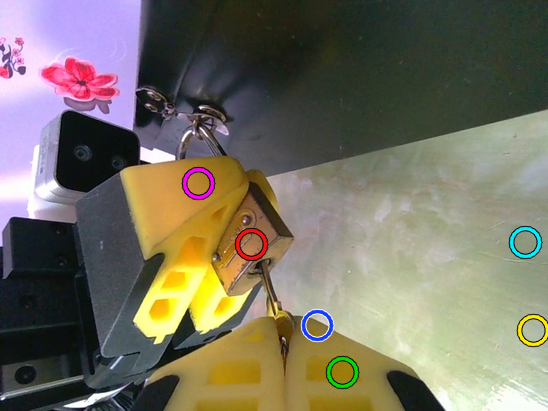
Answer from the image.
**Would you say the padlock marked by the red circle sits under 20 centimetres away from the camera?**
yes

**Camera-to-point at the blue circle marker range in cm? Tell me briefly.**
8.5 centimetres or so.

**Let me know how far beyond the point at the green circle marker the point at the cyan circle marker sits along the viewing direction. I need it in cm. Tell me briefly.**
3.1 centimetres behind.

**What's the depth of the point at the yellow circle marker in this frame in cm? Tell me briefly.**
About 9.8 centimetres from the camera.

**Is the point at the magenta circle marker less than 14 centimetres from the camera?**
yes

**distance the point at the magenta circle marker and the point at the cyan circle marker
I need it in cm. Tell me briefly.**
About 10.4 centimetres apart.

